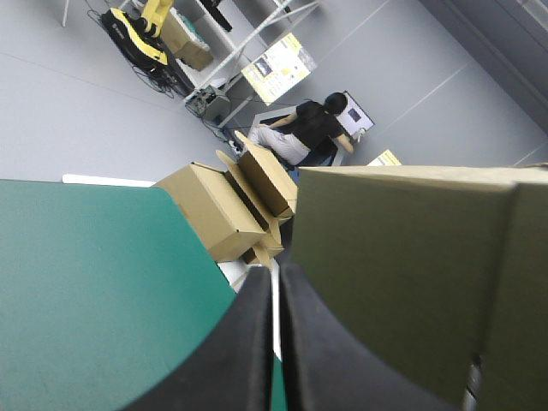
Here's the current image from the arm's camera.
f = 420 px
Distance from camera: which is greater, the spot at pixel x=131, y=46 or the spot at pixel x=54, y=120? The spot at pixel x=131, y=46
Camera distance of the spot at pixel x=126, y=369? 56 cm
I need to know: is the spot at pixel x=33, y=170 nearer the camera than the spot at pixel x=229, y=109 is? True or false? True
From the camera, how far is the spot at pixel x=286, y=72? 363 cm
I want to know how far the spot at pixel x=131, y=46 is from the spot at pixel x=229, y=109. 110 cm
